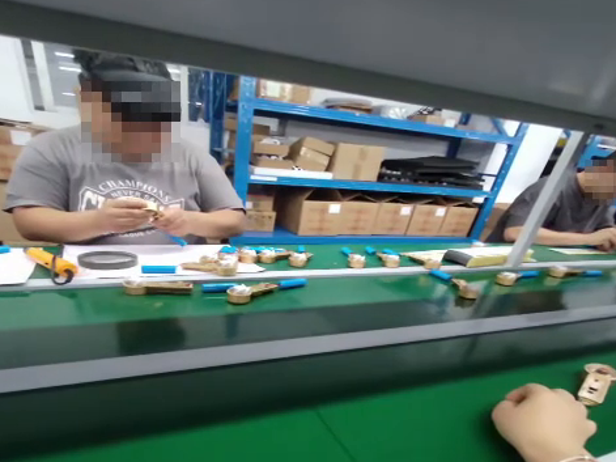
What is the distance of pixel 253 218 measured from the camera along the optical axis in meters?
2.732

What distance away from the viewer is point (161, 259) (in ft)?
2.904

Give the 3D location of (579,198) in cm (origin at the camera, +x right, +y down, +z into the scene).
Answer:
(113.7, -16.3, 185.9)

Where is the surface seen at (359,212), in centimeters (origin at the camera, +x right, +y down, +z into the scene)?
(34.0, -14.7, 287.5)

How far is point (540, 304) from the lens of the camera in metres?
1.805

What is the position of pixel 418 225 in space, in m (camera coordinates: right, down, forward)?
(0.820, -0.032, 3.191)

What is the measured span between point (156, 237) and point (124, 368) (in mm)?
707

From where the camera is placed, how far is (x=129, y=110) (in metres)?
1.081

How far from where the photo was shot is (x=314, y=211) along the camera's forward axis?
269.0 centimetres

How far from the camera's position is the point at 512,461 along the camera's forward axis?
0.346 m

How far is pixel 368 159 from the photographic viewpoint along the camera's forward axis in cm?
278.8

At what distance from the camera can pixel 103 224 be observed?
90.4 cm

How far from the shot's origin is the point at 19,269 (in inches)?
29.91
